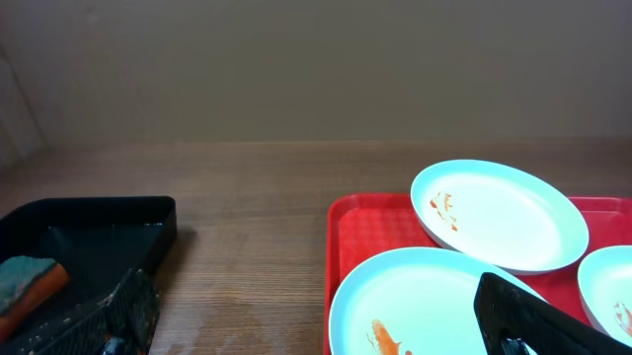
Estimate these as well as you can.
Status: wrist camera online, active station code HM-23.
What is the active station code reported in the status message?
The active station code is HM-23.
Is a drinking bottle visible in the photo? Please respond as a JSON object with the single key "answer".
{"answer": "no"}
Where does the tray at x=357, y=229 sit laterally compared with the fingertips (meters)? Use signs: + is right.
0.049
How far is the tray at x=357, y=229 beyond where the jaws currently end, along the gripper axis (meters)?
0.245
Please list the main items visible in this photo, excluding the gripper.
Stained plates, red tray, black bin, table
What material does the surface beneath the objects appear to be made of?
The surface appears to be made of wood or a wood-grain laminate.
